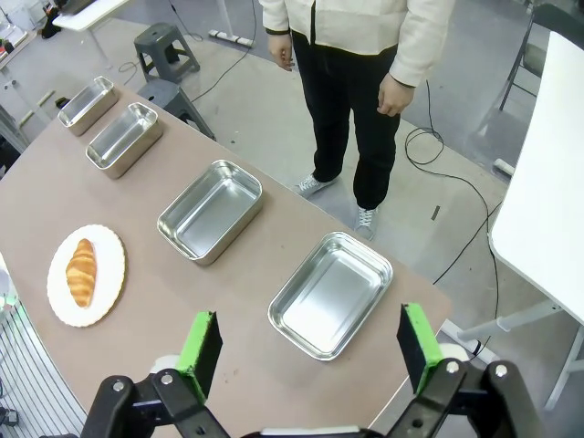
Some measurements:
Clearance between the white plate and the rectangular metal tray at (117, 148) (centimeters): 11.3
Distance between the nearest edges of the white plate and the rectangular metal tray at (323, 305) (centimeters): 29.8
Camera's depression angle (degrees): 63
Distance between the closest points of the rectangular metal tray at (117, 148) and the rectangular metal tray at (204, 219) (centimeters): 19.0
